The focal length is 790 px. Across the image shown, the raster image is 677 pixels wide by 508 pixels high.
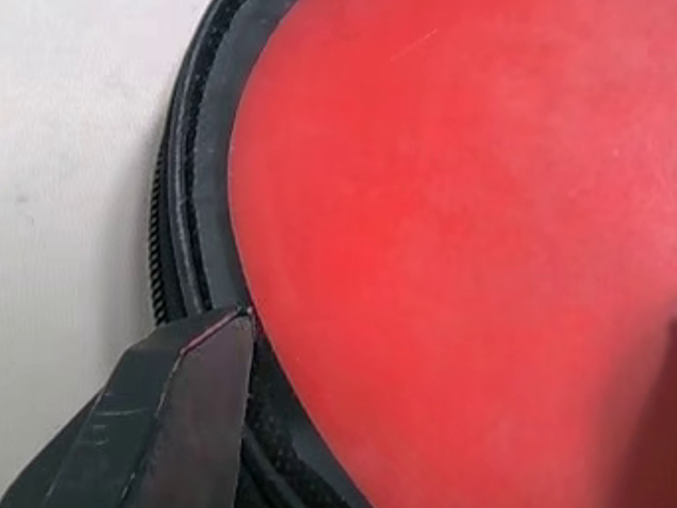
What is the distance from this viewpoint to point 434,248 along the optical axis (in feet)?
0.370

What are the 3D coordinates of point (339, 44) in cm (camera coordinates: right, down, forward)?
(0.0, -3.5, 13.0)

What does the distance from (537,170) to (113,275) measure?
71 millimetres

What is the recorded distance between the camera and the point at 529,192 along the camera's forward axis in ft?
0.382

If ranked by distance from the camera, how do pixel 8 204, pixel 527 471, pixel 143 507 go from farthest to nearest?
1. pixel 8 204
2. pixel 527 471
3. pixel 143 507

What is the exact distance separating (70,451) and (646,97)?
0.336 feet

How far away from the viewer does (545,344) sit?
10.5cm

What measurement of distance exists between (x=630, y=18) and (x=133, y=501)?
4.51 inches

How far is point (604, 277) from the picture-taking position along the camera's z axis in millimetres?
109

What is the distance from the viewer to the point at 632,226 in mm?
113

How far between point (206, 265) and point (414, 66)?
0.162 ft

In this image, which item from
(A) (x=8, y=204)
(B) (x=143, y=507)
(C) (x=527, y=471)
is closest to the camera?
(B) (x=143, y=507)

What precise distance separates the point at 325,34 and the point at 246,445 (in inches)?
2.78

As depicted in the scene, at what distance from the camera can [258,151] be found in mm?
119

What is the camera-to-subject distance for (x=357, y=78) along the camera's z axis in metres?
0.128

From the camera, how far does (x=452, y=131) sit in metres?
0.122

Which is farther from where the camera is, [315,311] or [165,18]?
[165,18]

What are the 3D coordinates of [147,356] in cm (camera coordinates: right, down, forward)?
(-1.9, 1.0, 7.8)

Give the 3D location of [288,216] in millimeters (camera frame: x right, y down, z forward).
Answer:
(-7, -6, 116)

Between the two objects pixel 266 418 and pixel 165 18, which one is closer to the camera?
pixel 266 418

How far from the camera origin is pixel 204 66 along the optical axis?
124 millimetres

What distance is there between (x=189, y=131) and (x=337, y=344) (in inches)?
1.54
